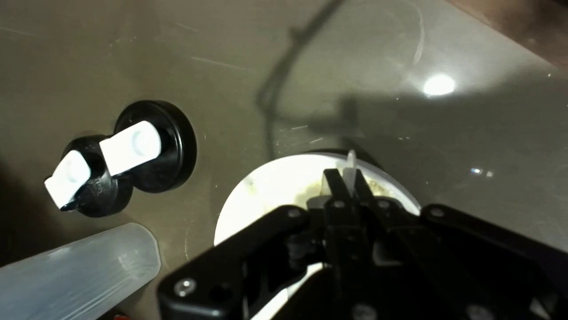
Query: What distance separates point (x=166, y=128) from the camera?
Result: around 0.311 meters
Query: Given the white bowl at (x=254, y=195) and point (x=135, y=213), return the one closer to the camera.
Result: the white bowl at (x=254, y=195)
